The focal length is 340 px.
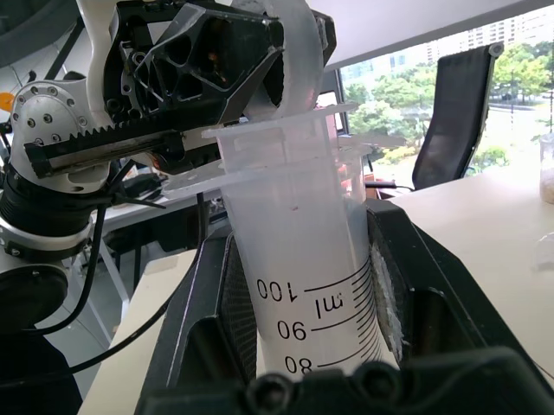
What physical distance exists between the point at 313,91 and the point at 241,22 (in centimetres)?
2.3

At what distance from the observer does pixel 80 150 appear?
0.356 feet

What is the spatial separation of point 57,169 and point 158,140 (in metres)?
0.034

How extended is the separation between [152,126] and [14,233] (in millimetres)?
184

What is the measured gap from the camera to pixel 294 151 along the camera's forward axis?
71 mm

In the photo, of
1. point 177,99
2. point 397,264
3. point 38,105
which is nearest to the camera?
point 397,264

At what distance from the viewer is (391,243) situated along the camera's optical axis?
0.232 feet

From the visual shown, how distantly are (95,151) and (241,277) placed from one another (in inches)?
2.64

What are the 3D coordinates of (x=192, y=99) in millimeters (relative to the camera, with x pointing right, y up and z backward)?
(-24, 32, -103)

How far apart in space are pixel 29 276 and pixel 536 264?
0.450 m

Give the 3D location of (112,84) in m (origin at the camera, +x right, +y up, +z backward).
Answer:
(-0.063, 0.048, -0.133)

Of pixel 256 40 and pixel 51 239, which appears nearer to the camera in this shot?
pixel 256 40

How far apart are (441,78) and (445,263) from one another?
1.131m

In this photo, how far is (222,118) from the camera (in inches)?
4.01

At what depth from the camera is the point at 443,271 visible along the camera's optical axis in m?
0.064

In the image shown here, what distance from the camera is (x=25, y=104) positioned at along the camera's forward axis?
0.609 feet

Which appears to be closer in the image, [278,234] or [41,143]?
[278,234]

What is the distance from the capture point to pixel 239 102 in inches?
3.74

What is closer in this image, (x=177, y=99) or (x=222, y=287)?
(x=222, y=287)

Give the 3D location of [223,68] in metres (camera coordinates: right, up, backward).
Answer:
(-0.013, 0.037, -0.093)

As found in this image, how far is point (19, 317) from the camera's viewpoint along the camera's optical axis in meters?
0.262

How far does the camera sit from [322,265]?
7.4 cm

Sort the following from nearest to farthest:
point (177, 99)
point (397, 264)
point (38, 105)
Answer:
point (397, 264) < point (177, 99) < point (38, 105)
